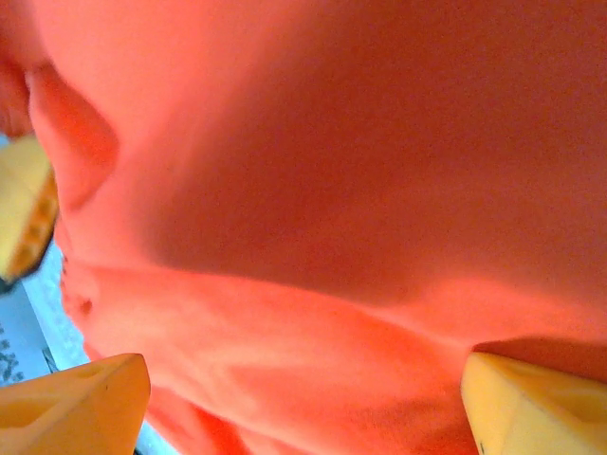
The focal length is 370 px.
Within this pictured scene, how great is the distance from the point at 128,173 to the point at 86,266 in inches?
2.28

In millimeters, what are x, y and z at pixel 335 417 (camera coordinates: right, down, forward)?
(10, 58, 116)

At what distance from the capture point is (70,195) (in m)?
0.144

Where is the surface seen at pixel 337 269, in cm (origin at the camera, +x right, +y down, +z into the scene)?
(0.9, 1.0, 9.5)

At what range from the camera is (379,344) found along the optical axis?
0.099 m

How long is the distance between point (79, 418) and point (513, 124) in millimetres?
94

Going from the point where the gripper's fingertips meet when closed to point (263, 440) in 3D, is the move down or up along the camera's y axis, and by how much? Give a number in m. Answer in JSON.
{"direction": "down", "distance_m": 0.048}

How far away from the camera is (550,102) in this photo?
0.062 metres

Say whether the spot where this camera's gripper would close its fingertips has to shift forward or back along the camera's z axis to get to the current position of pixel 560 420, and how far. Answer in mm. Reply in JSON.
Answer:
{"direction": "back", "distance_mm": 32}

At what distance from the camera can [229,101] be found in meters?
0.094

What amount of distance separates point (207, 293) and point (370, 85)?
0.271 ft

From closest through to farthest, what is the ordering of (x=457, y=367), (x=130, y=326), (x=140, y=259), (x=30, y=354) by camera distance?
1. (x=457, y=367)
2. (x=140, y=259)
3. (x=130, y=326)
4. (x=30, y=354)

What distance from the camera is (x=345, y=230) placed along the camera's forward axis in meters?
0.093

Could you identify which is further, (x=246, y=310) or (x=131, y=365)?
(x=246, y=310)

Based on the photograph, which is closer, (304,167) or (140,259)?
(304,167)

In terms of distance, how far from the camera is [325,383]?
0.377 ft

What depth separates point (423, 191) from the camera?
8.0 centimetres

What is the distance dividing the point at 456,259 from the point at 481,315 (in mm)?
14

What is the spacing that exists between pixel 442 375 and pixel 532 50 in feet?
0.246

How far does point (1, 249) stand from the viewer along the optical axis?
0.546ft

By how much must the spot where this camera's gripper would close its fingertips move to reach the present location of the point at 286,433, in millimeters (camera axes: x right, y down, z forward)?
(-6, 35, 35)

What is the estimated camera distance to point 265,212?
0.102 meters

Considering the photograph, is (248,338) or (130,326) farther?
(130,326)

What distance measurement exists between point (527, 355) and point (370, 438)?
0.054 m

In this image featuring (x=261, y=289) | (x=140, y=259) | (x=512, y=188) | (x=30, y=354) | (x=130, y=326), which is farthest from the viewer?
(x=30, y=354)

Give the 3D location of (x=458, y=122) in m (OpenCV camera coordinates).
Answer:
(0.030, -0.021, 0.072)

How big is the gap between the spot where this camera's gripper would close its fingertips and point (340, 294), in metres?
0.021
